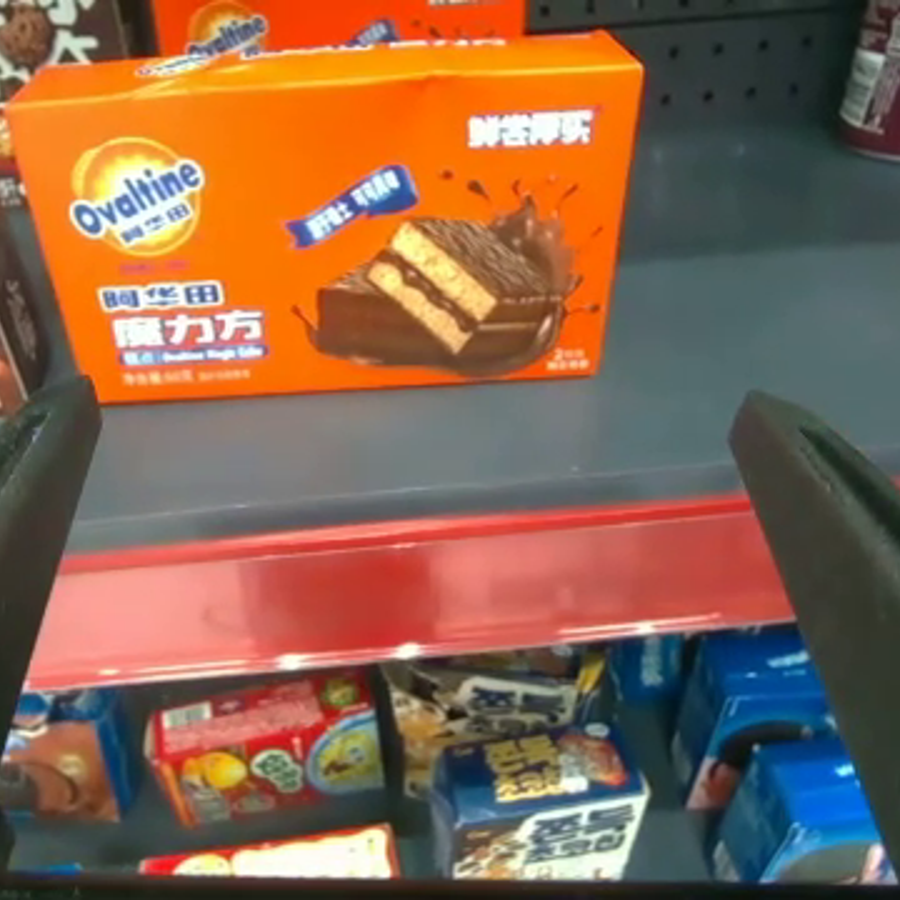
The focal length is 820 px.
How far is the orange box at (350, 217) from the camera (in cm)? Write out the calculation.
True size ~ 17.2 cm
Edges: (40, 235), (622, 202)
Size in pixels = sqrt((622 - 40)**2 + (235 - 202)**2) = 583 px
Depth = focal length * true size / size in pixels = 820 * 17.2 / 583 = 24.2 cm
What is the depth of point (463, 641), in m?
0.243
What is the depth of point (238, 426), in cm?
27.0
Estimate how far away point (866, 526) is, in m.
0.095
